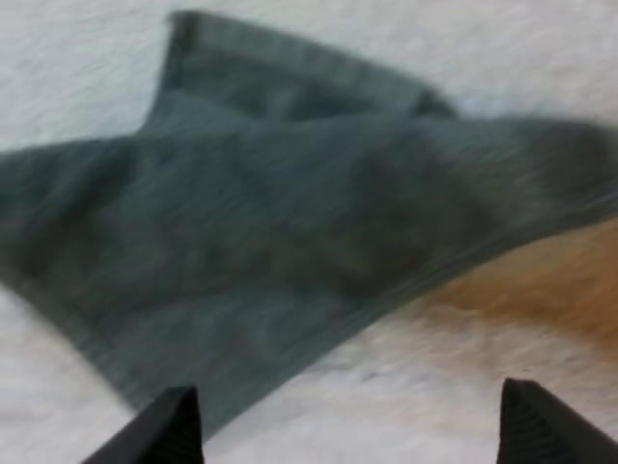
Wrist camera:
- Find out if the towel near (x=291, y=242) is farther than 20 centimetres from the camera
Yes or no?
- Yes.
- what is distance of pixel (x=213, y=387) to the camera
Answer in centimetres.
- About 28.6 centimetres.
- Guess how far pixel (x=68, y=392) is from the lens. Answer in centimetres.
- About 32.0 centimetres.
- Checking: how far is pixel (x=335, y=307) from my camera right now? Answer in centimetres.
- About 27.9 centimetres.
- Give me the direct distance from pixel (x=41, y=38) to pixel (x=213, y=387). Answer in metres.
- About 0.218 metres.
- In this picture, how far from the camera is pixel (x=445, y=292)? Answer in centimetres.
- About 27.4 centimetres.
